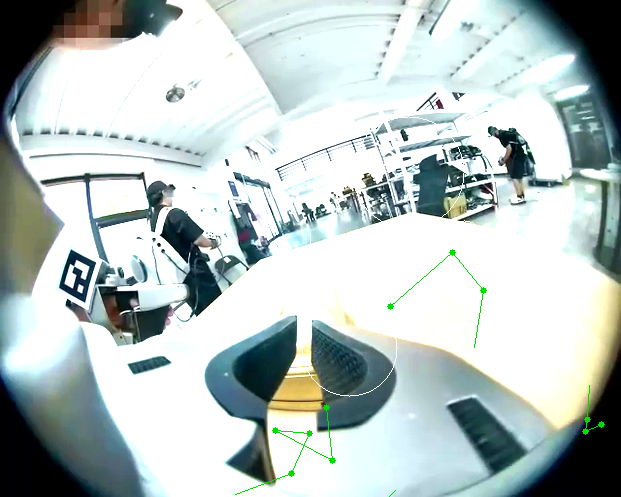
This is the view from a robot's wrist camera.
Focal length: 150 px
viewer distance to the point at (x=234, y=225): 298 cm
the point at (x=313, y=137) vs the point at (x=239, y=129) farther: The point at (x=313, y=137)
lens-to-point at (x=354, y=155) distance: 471 cm
